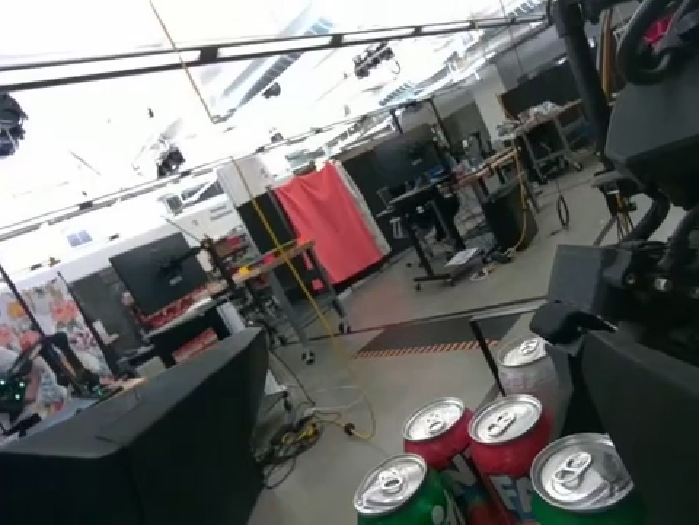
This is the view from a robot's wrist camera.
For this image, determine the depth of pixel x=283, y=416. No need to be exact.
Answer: 334 centimetres
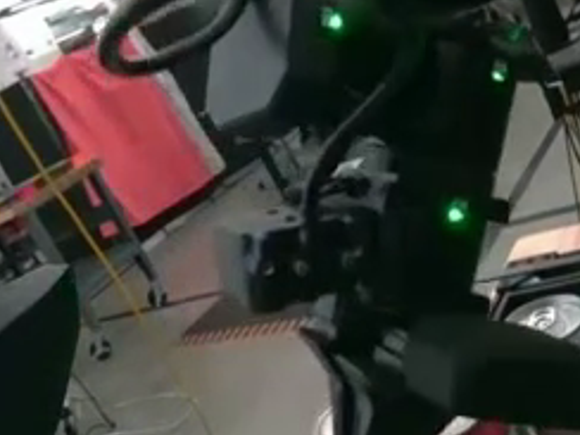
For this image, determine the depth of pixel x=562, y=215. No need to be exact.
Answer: 303 centimetres
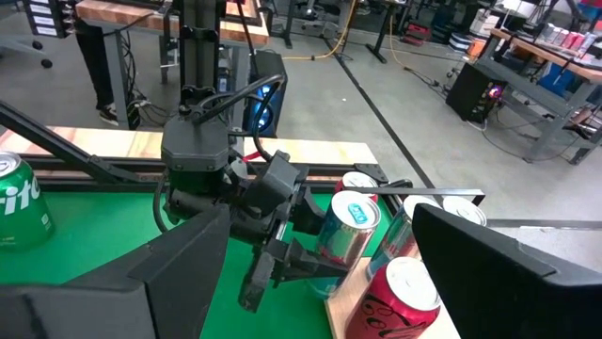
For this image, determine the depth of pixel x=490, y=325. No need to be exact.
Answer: 7 centimetres
